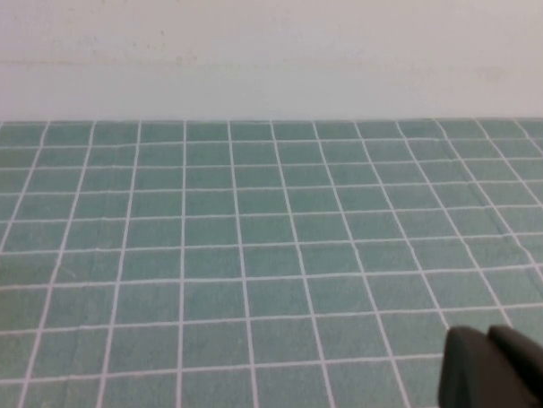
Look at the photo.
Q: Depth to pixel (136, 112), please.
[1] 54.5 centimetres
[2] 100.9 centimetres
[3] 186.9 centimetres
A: [1] 54.5 centimetres
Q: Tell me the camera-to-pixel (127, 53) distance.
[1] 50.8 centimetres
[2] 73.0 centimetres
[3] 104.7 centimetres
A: [1] 50.8 centimetres
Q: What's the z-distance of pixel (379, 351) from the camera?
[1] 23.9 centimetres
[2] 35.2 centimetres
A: [2] 35.2 centimetres
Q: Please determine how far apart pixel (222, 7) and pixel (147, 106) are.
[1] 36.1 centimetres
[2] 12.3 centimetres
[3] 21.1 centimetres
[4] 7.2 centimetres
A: [2] 12.3 centimetres
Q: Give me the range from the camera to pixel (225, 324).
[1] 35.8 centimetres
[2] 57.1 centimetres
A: [1] 35.8 centimetres
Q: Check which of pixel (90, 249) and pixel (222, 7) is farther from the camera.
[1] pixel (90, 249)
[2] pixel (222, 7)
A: [2] pixel (222, 7)
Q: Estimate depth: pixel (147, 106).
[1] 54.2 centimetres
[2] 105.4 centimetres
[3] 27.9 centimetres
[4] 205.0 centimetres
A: [1] 54.2 centimetres
